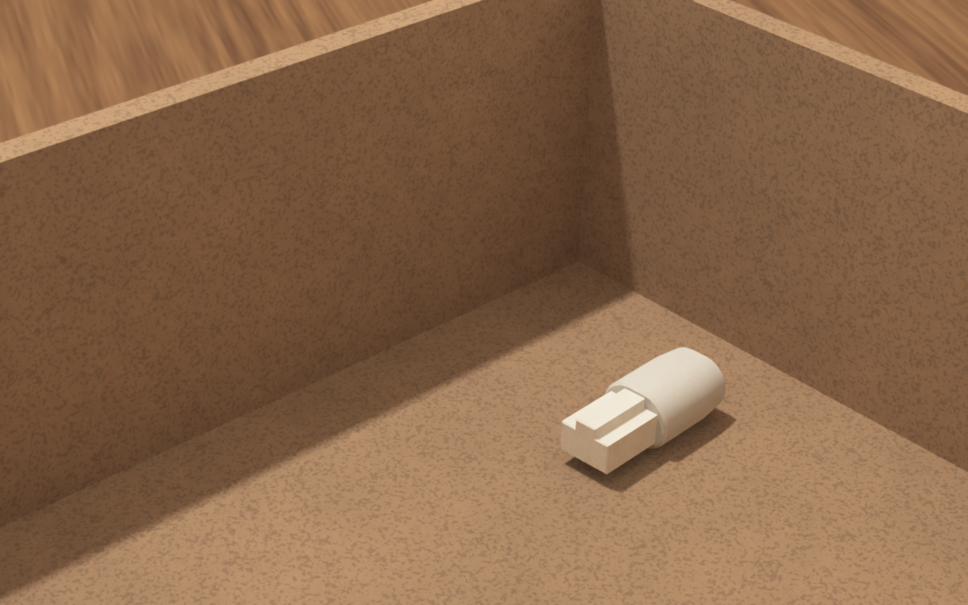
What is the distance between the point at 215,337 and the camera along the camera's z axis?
1.265 ft

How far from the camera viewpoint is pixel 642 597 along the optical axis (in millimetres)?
355

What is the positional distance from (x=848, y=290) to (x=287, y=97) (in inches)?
4.59

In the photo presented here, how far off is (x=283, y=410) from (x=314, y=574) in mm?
52

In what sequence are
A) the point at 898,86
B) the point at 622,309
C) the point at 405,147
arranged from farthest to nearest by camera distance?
the point at 622,309, the point at 405,147, the point at 898,86

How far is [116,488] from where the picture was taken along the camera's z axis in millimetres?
378

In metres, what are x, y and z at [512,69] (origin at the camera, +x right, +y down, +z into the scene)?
(0.006, -0.048, 0.414)

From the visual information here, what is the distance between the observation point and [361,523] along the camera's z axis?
1.217 ft

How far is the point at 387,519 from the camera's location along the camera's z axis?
37.2 cm

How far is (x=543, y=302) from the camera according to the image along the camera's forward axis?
440 mm

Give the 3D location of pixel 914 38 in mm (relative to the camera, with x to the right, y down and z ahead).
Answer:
(124, -76, 578)

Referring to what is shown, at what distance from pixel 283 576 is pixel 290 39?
0.24m

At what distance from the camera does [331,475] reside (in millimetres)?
383

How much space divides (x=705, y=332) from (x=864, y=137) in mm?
67

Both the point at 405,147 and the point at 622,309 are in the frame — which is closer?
the point at 405,147

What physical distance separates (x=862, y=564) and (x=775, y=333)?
2.62 inches

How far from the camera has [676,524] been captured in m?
0.37

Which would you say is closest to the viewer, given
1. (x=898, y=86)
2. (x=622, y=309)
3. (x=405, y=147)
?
(x=898, y=86)

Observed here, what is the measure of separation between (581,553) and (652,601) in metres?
0.02

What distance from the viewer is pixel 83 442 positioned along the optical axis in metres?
0.37

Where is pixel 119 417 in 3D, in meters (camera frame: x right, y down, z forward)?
(-0.068, 0.022, 0.376)
